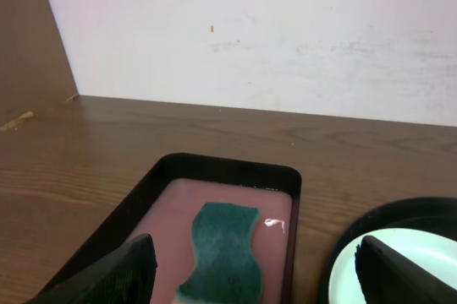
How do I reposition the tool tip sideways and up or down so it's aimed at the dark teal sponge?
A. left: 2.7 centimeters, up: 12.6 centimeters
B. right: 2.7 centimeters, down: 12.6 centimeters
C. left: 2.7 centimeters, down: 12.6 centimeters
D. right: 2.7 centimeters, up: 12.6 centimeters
C

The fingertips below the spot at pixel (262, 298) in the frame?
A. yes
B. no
B

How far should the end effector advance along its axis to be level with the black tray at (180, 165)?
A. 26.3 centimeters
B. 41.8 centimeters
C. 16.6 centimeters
A

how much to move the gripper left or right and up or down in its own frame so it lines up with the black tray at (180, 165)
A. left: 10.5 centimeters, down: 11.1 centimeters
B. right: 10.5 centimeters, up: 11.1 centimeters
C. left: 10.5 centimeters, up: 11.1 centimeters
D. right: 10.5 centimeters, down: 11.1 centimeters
A

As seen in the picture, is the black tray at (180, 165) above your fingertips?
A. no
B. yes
B

